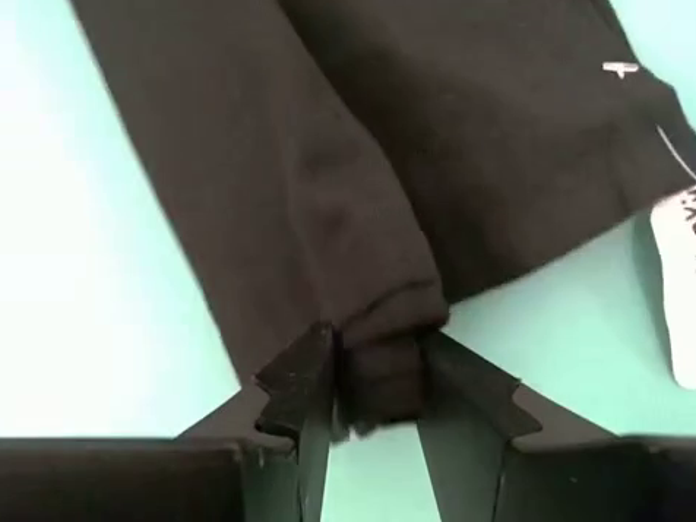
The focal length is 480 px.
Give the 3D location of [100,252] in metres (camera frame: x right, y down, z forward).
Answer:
(-0.095, -0.003, 0.177)

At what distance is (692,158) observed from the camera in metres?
0.137

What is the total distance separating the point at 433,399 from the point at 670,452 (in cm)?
5.3

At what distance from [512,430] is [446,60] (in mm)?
110

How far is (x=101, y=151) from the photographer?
0.179 meters

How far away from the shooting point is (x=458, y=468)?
79mm

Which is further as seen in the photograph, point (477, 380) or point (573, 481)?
point (477, 380)

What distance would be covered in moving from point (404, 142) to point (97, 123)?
0.400 feet

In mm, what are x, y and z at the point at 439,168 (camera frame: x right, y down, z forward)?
(26, -27, 141)

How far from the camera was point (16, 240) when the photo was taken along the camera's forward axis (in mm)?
183

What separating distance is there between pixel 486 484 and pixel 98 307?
0.157 m

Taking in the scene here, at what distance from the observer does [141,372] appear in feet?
0.561

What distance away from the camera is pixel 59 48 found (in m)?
0.183

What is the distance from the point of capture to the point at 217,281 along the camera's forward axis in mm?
158

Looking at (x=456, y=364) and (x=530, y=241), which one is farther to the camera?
(x=530, y=241)

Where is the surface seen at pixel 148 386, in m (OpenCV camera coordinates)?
(-0.073, 0.046, 0.170)

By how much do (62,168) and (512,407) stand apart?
0.186 m

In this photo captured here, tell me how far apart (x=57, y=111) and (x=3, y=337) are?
0.092 m

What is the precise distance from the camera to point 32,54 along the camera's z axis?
18.4cm

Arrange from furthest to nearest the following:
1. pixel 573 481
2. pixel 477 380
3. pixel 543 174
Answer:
pixel 543 174 > pixel 477 380 > pixel 573 481

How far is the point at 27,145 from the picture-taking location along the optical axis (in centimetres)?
18.4

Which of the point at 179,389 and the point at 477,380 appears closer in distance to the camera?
the point at 477,380

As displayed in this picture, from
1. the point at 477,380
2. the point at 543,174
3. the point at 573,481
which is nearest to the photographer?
the point at 573,481
